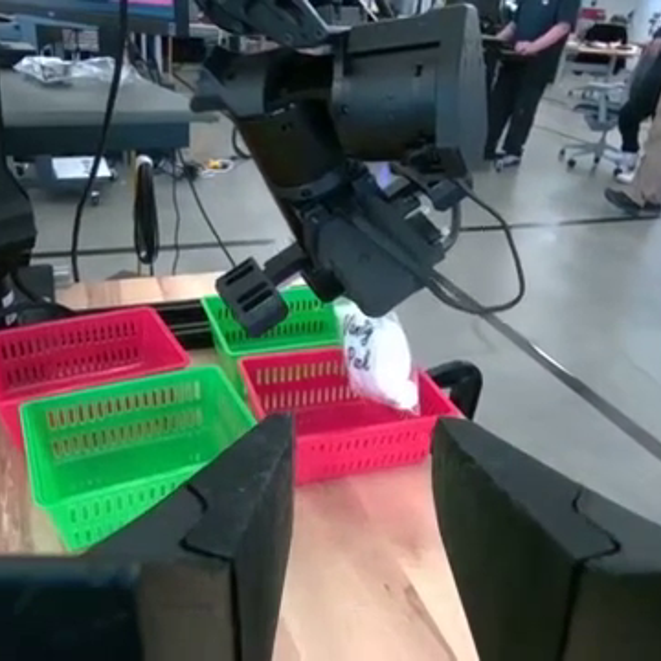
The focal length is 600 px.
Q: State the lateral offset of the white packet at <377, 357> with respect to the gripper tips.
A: right by 0.043m
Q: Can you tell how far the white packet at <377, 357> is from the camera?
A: 0.473m
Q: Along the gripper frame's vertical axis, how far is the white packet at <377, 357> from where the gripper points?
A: down by 0.128m
